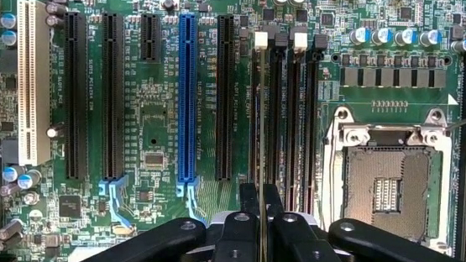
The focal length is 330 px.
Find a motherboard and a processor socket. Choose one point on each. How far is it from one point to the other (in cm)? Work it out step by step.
Motherboard: at (149, 114), depth ≈ 18.6 cm
Processor socket: at (388, 189), depth ≈ 19.2 cm
Gap in the image plane ≈ 14.5 cm
Depth gap = 19.2 - 18.6 = 0.6 cm
Distance = √(gap in the image plane² + depth gap²) = √(14.5² + 0.6²) = 14.5 cm
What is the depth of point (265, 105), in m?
0.186
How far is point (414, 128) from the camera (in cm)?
18.9
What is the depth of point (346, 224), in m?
0.107
